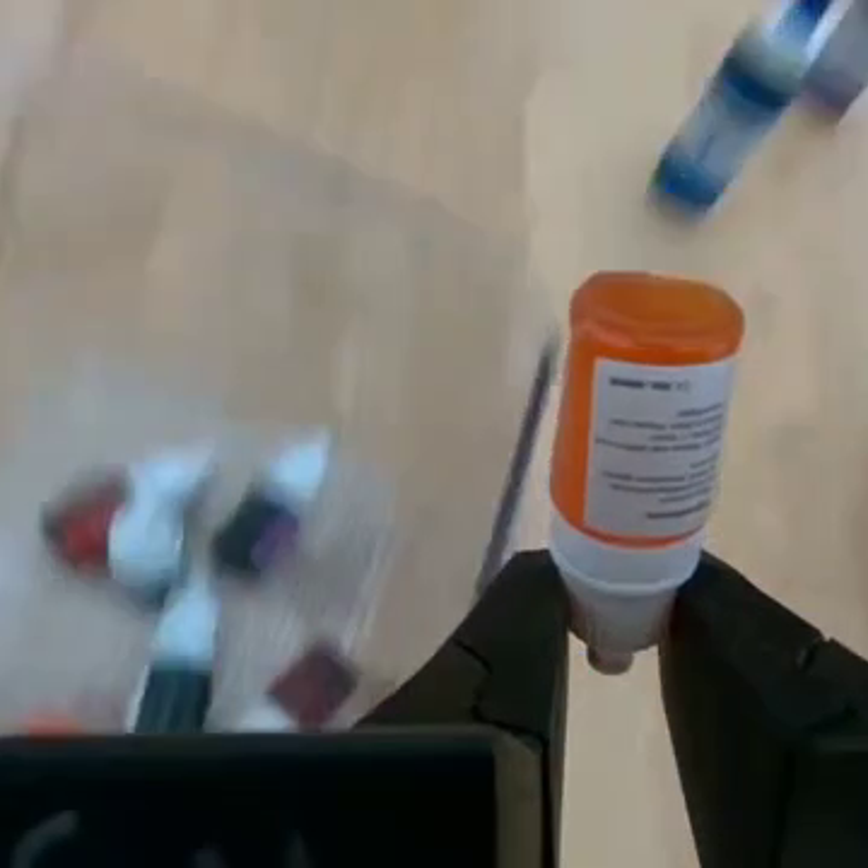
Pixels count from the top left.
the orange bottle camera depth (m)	0.07
